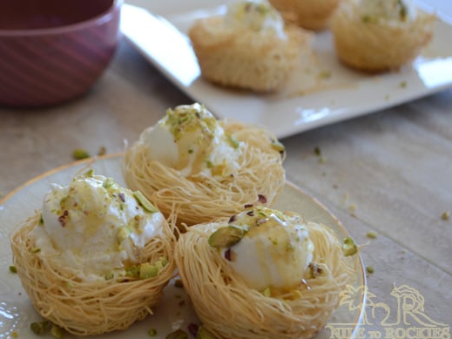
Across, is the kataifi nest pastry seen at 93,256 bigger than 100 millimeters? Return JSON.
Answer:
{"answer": false}
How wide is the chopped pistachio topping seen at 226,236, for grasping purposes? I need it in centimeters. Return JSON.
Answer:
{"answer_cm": 0.9}
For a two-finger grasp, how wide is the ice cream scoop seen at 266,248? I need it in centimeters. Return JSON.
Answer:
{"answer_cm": 4.1}
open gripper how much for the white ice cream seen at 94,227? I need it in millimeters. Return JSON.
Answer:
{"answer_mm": 53}
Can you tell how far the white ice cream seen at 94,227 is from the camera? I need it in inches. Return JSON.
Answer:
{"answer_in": 15.6}
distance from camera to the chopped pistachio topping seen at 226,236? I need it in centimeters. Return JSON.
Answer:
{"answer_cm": 39.3}
